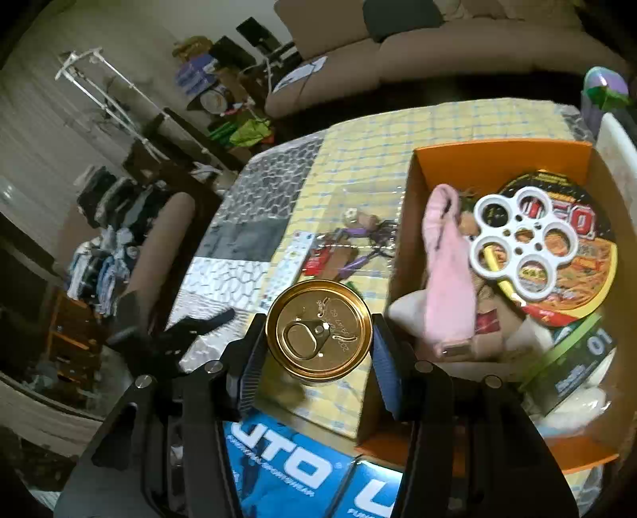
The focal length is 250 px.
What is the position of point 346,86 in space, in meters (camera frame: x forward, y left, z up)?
(0.818, -0.121, 0.693)

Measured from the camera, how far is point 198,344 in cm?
44.2

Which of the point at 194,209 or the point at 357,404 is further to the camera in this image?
the point at 194,209

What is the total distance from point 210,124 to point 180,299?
5.711 feet

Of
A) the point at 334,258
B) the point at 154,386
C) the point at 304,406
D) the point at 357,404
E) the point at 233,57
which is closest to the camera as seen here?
the point at 154,386

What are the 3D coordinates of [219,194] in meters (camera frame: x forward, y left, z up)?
(1.202, 0.516, 0.332)

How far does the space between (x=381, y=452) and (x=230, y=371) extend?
0.142m

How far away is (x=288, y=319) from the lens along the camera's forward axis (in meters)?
0.113

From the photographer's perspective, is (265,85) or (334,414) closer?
(334,414)

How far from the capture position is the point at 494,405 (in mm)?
50

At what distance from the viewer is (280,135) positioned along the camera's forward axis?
4.199 feet

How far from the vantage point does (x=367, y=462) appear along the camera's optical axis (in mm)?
157

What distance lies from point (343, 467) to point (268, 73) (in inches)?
59.29

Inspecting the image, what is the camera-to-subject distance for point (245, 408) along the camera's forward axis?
68 millimetres

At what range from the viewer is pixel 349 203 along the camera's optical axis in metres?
0.392

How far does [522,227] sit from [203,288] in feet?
1.906

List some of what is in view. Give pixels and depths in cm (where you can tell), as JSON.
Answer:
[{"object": "gold pull-tab lid", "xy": [319, 335], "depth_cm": 10.9}, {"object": "pink cloth", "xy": [442, 259], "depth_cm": 19.7}, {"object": "white ring holder", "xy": [522, 243]}, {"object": "grey patterned blanket", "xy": [255, 223], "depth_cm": 52.3}, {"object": "noodle bowl", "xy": [581, 256]}, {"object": "brown sofa", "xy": [438, 52]}]

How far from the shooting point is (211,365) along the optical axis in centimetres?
7.6
